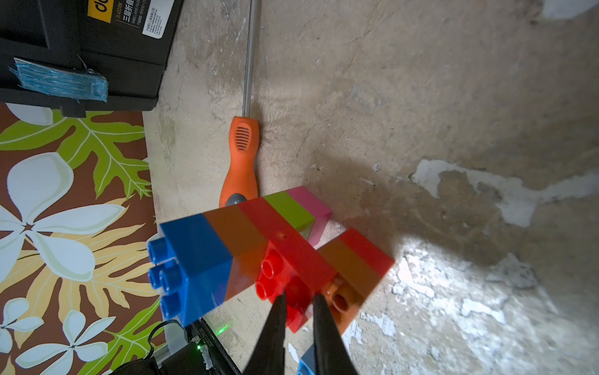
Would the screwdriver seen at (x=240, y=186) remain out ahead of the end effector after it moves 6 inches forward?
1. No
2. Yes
1. No
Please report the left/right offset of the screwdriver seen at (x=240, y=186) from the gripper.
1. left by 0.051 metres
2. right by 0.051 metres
1. left by 0.051 metres
